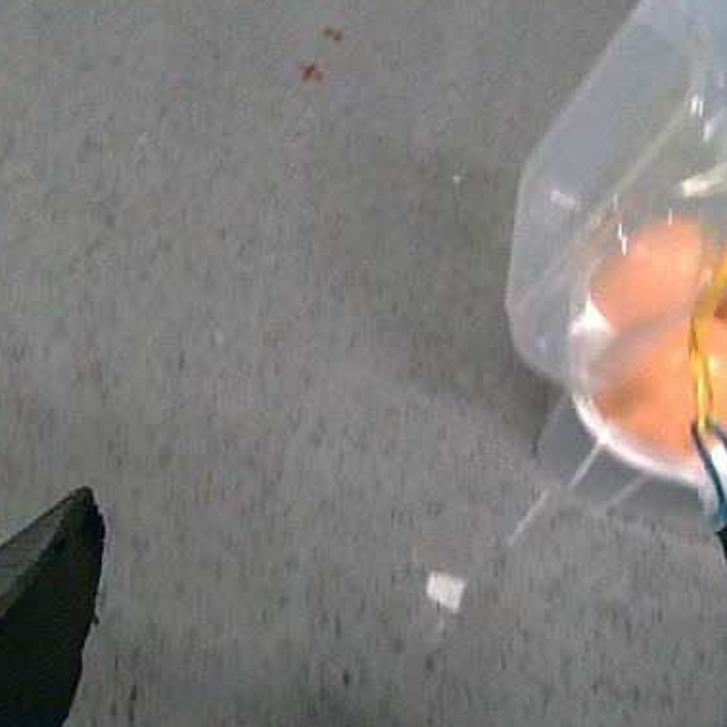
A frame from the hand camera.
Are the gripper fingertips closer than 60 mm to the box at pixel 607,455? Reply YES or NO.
NO
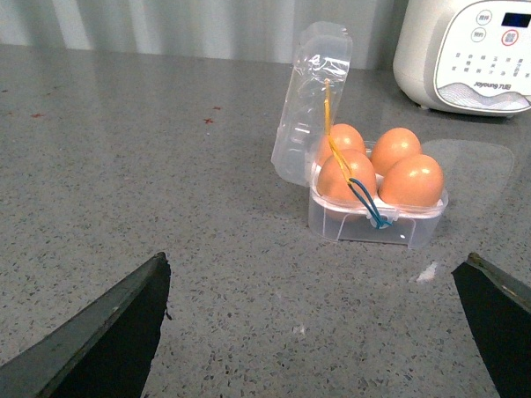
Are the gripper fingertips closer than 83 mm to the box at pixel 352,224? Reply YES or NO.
NO
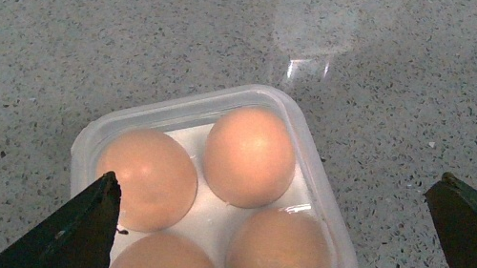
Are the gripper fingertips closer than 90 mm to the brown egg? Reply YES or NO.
YES
